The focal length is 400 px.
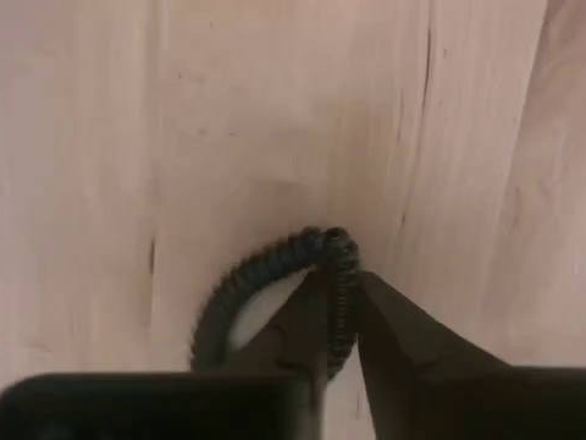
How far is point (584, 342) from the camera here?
10.8 centimetres

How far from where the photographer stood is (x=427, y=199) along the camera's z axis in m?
0.104

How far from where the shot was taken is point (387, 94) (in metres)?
0.100

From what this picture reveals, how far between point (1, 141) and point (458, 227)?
128 mm

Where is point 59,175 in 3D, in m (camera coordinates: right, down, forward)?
(-0.065, -0.012, 0.111)

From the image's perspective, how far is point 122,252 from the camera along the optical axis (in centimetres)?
11.4

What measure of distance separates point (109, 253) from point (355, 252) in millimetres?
70

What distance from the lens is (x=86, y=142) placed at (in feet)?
0.357

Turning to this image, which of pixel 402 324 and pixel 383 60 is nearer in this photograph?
pixel 402 324

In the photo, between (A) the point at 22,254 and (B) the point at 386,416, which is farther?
(A) the point at 22,254

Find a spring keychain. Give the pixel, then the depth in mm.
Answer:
(341, 281), 104 mm

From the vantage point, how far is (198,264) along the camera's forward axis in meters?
0.113

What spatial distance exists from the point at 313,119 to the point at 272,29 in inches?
0.95

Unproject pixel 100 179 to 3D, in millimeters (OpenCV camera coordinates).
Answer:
(-53, -11, 110)

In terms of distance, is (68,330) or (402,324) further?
(68,330)

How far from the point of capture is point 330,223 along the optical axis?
107 mm

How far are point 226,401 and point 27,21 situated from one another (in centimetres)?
11.6

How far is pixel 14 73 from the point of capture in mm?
107
